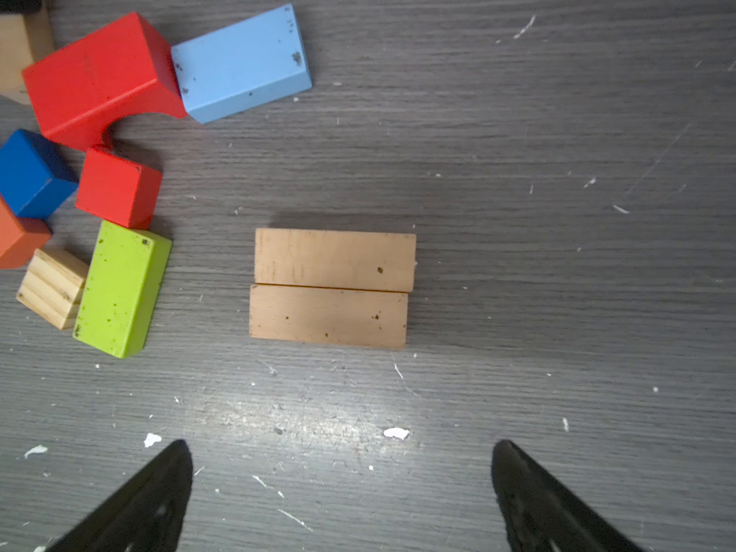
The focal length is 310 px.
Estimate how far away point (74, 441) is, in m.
0.187
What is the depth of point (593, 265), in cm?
14.1
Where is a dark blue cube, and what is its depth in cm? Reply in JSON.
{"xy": [28, 171], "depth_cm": 16.0}
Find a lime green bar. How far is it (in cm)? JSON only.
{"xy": [122, 286], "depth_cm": 15.8}
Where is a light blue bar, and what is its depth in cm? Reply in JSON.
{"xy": [241, 62], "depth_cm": 14.1}
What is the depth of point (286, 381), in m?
0.165
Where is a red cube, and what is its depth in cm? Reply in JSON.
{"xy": [117, 186], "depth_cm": 15.4}
